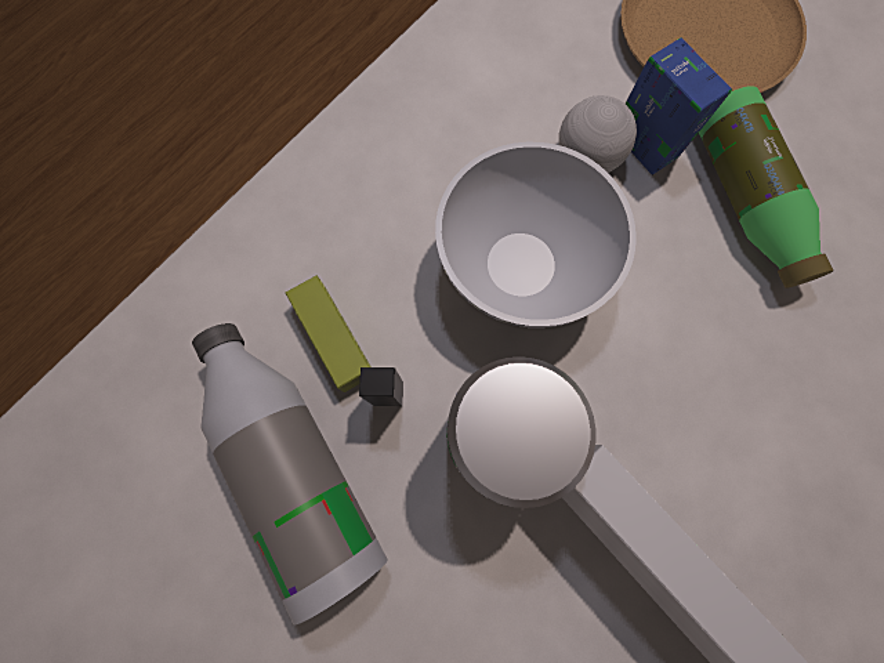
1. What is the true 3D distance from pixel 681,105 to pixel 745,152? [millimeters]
67 mm
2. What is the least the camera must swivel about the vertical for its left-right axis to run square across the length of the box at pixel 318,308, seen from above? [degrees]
30°
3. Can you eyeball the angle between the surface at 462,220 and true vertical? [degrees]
30°
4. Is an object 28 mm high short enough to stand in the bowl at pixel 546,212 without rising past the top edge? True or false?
True
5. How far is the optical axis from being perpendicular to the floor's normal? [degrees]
76°
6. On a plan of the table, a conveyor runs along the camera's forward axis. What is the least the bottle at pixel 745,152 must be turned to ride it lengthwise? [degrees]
14°
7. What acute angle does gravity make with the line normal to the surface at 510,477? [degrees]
0°
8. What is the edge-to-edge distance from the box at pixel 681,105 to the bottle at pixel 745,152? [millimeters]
13 mm
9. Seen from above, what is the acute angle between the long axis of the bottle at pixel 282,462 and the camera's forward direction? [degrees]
30°
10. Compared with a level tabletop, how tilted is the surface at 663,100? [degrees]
90°
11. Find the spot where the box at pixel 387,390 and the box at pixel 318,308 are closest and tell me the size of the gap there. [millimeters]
5 mm
